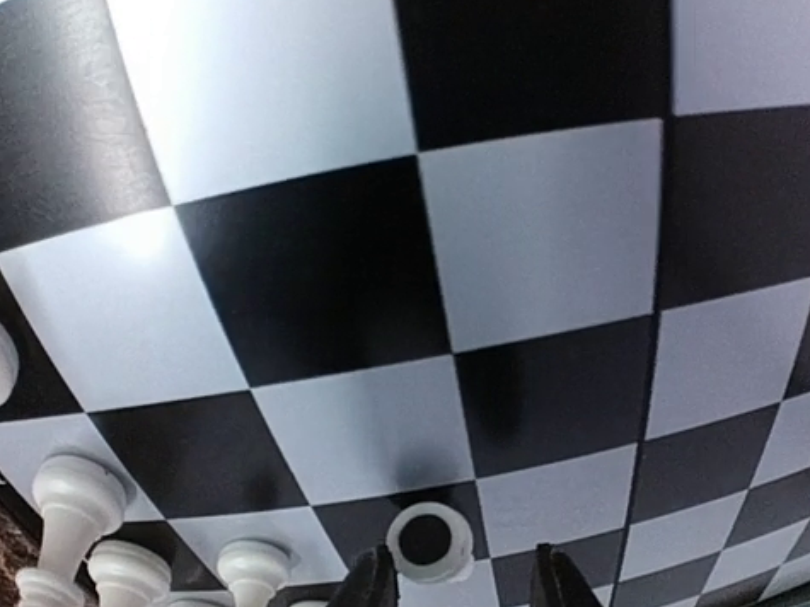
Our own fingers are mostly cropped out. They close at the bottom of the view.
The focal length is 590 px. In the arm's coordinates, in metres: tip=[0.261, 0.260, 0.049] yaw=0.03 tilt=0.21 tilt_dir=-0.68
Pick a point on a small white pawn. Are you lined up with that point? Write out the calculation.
Small white pawn: pixel (251, 566)
Going straight down, the gripper lands at: (449, 505)
Error right in the image ≈ -0.041 m
Error up in the image ≈ -0.010 m
Image right, in the arm's axes = (cos(yaw), sin(yaw)) = (cos(0.03), sin(0.03)) = (1.000, 0.030)
Image up, in the arm's axes = (-sin(yaw), cos(yaw)) = (-0.030, 1.000)
Move = error right * image right + error up * image up = -0.041 * (1.000, 0.030) + (-0.010) * (-0.030, 1.000) = (-0.041, -0.011) m
Goal = tip + move = (0.261, 0.260) + (-0.041, -0.011) = (0.220, 0.249) m
Distance to move = sqrt((-0.041)^2 + (-0.011)^2) = 0.042 m
Lined up (within 0.02 m)? 0.042 >= 0.02, so no
